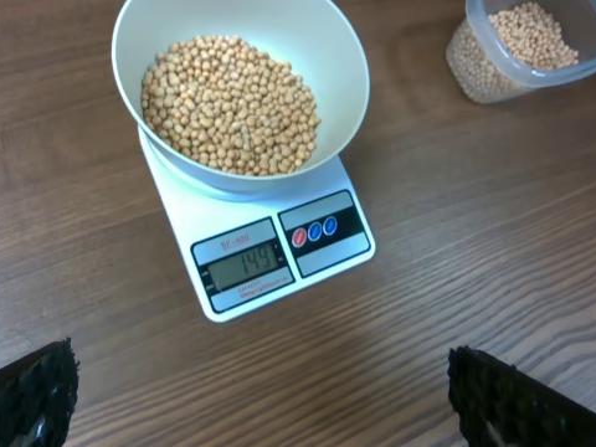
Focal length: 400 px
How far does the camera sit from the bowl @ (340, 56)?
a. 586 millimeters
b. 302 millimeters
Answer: b. 302 millimeters
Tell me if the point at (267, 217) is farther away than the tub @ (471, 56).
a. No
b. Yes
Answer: a. No
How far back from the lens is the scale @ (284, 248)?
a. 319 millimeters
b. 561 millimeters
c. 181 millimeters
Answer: a. 319 millimeters
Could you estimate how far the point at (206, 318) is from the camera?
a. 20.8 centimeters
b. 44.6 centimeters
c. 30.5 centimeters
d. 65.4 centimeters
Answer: c. 30.5 centimeters
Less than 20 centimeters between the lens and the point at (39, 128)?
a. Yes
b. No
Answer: b. No
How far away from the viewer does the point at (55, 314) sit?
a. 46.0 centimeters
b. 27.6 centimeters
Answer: b. 27.6 centimeters
